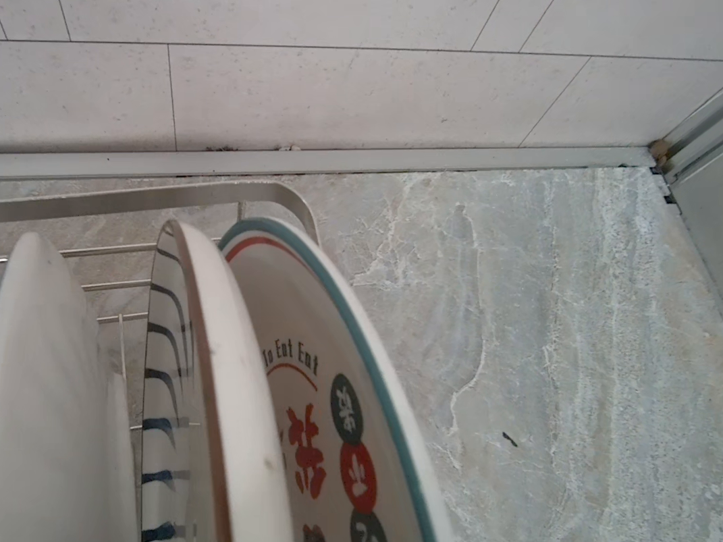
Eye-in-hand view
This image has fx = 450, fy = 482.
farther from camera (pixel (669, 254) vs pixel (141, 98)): Pixel (669, 254).
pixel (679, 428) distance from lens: 14.3 inches.
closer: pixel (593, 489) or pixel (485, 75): Pixel (593, 489).
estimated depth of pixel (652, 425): 14.1 inches.
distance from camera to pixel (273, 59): 12.5 inches.
